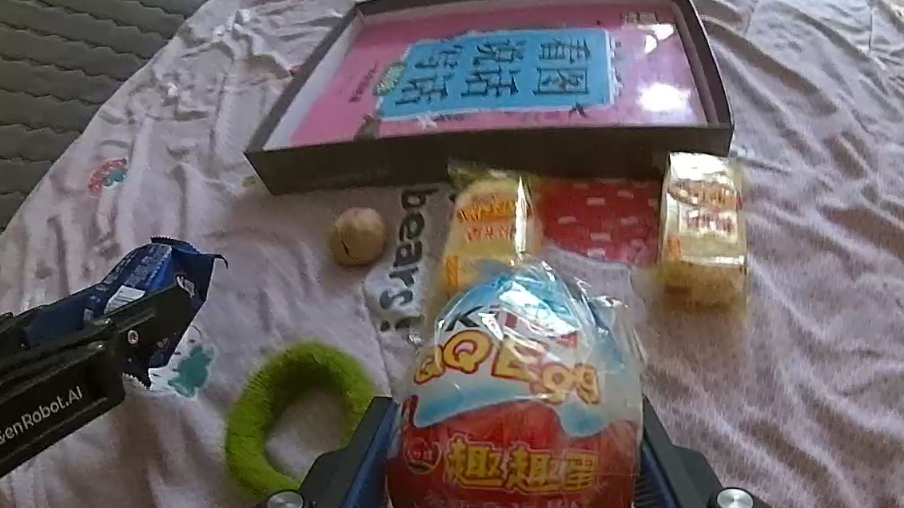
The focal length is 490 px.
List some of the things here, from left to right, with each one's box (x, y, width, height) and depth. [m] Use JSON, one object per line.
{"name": "green fuzzy ring", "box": [225, 343, 150, 156], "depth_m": 0.196}
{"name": "yellow packaged snack", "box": [440, 172, 102, 127], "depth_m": 0.221}
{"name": "yellow packaged snack", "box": [658, 153, 89, 153], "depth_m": 0.191}

